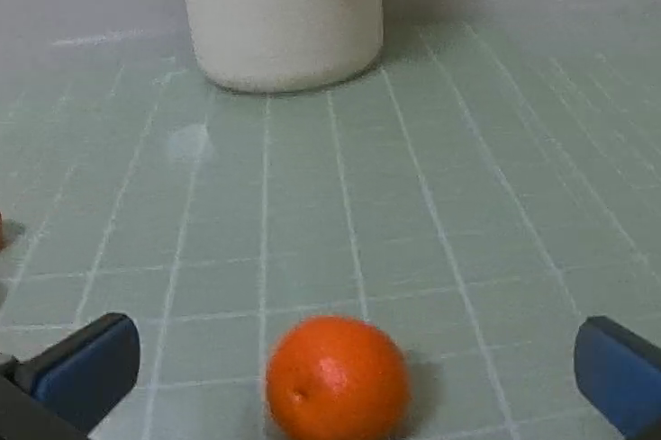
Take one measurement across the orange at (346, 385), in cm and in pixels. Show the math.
True size: about 3.8 cm
Opposite edges: (266, 385), (408, 385)
Size in pixels = 408 - 266 = 142 px
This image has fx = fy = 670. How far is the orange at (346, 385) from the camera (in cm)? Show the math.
Depth = focal length * true size / size in pixels = 670 * 3.8 / 142 = 17.9 cm
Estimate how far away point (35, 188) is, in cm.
33.1
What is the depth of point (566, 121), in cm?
35.5
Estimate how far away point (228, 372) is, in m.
0.210
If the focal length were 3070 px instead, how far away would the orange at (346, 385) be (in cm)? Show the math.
Depth = focal length * true size / size in pixels = 3070 * 3.8 / 142 = 82.2 cm
